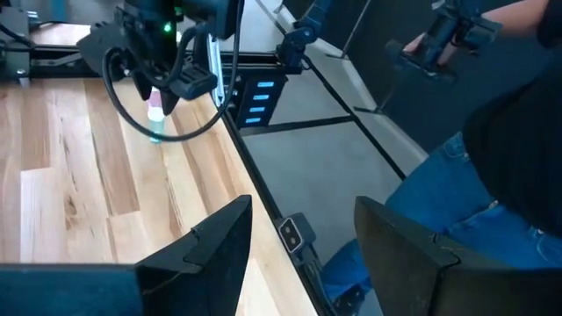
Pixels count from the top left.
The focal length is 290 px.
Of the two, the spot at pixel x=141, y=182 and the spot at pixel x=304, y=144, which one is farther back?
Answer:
Farther: the spot at pixel x=304, y=144
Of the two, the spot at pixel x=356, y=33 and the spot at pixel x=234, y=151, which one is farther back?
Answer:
Farther: the spot at pixel x=356, y=33
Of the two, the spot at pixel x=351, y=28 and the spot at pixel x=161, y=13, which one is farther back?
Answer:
Farther: the spot at pixel x=351, y=28
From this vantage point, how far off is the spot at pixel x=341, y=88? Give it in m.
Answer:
It's about 2.49 m away.
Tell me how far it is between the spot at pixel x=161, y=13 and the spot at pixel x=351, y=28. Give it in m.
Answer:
Looks like 2.75 m.
